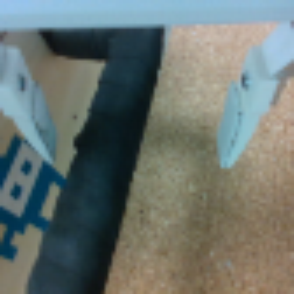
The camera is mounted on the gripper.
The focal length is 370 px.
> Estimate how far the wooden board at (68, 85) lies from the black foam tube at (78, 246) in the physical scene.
14.8 centimetres
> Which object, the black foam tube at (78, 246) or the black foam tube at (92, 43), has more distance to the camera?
The black foam tube at (92, 43)
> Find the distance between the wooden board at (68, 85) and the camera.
26.9 centimetres
